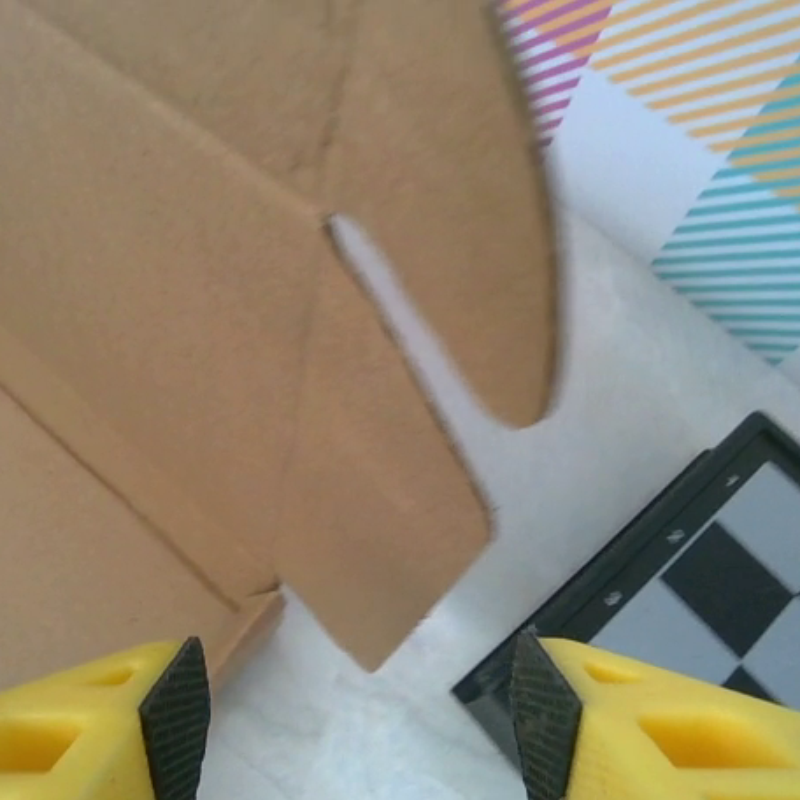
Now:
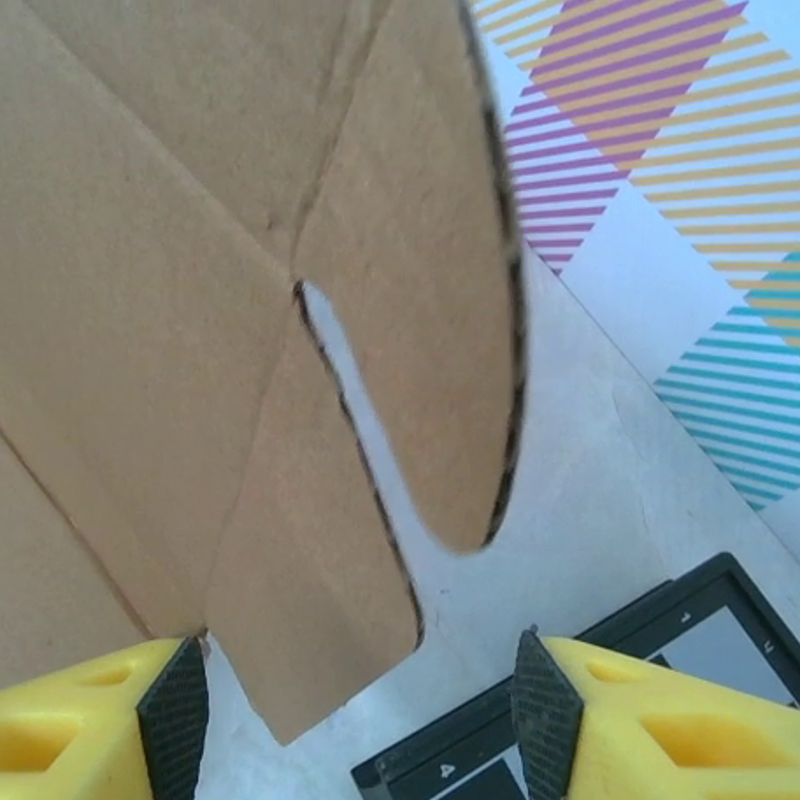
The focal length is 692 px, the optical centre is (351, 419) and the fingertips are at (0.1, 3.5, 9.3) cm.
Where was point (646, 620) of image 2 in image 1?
[695, 491]
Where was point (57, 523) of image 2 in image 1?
[119, 509]
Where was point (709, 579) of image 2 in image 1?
[747, 440]
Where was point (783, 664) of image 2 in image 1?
out of view
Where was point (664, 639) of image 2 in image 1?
[715, 505]
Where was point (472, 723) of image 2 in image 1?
[558, 620]
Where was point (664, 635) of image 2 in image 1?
[715, 502]
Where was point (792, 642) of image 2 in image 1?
out of view
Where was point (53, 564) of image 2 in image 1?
[123, 547]
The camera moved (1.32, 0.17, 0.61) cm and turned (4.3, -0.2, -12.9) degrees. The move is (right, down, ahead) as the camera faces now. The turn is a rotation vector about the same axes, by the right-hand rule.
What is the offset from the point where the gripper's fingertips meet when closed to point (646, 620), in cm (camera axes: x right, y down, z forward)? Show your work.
In image 1: (695, 491)
Lens distortion: small
Without the rotation = (695, 491) rotated by (-4.3, 0.2, 12.9) degrees = (672, 621)
Shift in x = 672 - 646 = 26 px
Pixels from centre = 672 - 351 = 321 px
Depth = (focal length * move right - pixels from centre * move ahead) / shift = (692 * 1.32 - 321 * 0.61) / 26 = (913.44 - 195.81) / 26 = 717.63 / 26 = 27.6 cm
Right of the camera: about 11.9 cm
Down from the camera: about 8.1 cm
Offset = (right, down, depth) - fingertips = (11.9, 8.1, 27.6) - (0.1, 3.5, 9.3) = (11.8, 4.6, 18.3) cm
Is that point where the fingertips would close? no
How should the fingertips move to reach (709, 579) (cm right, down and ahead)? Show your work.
In image 1: (747, 440)
Lens distortion: small
Without the rotation = (747, 440) rotated by (-4.3, 0.2, 12.9) degrees = (733, 581)
Shift in x = 733 - 709 = 24 px
Pixels from centre = 733 - 351 = 382 px
Depth = (focal length * move right - pixels from centre * move ahead) / shift = (692 * 1.32 - 382 * 0.61) / 24 = (913.44 - 233.02) / 24 = 680.42 / 24 = 28.4 cm
Right of the camera: about 14.9 cm
Down from the camera: about 6.6 cm
Offset = (right, down, depth) - fingertips = (14.9, 6.6, 28.4) - (0.1, 3.5, 9.3) = (14.8, 3.1, 19.1) cm
Is that point where the fingertips would close? no
